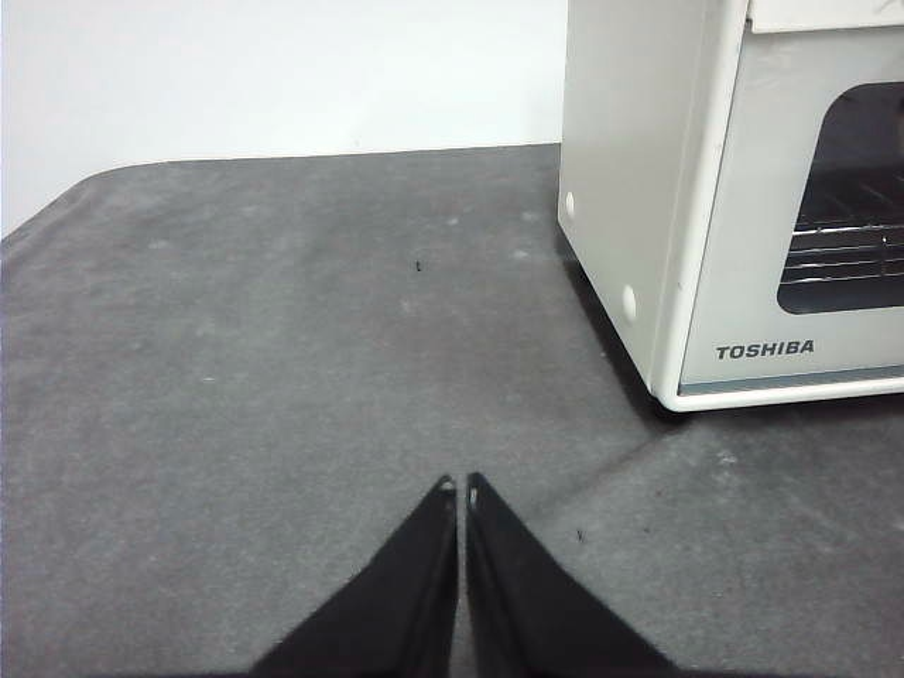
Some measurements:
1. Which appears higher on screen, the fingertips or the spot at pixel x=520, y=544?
the fingertips
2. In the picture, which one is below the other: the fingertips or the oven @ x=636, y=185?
the fingertips
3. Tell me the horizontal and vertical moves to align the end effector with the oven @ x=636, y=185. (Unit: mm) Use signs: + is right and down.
[75, -37]
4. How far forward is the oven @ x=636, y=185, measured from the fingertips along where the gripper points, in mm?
169
